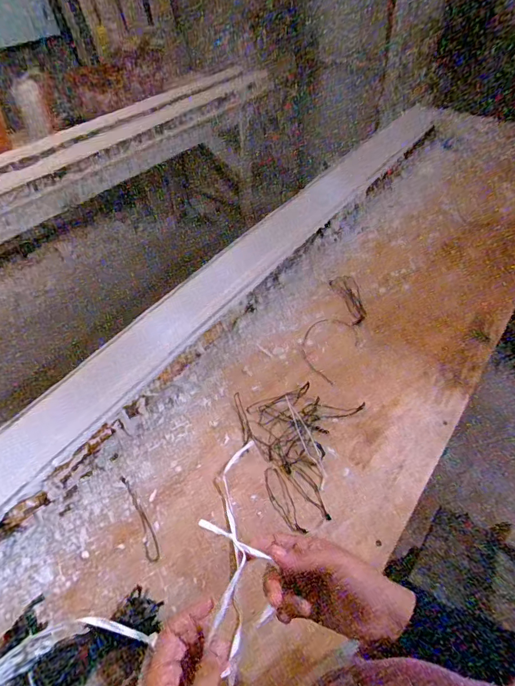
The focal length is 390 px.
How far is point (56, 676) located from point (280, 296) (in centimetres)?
69.5

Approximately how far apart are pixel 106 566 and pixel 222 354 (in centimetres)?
38.9

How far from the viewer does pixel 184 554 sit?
1.770 ft

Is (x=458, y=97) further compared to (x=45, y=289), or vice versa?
(x=45, y=289)

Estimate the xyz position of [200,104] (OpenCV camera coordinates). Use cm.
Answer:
(-22.6, -94.1, 154.8)

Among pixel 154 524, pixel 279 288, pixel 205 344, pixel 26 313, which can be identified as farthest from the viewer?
pixel 26 313

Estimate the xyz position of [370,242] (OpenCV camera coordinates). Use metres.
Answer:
(0.278, -0.247, 0.966)

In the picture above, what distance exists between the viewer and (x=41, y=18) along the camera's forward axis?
1711 mm

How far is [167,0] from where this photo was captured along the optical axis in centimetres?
166.9

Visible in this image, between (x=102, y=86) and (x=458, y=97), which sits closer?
(x=458, y=97)

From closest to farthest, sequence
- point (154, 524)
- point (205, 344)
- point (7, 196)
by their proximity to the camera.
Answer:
1. point (154, 524)
2. point (205, 344)
3. point (7, 196)

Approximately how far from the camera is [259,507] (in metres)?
0.57

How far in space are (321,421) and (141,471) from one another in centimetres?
30.2

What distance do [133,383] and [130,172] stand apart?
1.14 metres

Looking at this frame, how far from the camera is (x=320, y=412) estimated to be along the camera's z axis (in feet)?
2.21

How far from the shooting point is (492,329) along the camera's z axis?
28.94 inches

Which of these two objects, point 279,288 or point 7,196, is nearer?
point 279,288

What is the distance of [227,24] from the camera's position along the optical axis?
5.214 feet

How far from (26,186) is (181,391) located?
100.5cm

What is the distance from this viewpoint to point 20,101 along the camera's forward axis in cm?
145.3

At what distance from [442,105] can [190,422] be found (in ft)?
3.38

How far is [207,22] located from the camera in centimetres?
160.6

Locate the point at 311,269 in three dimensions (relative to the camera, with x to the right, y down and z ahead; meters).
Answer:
(0.125, -0.171, 0.912)
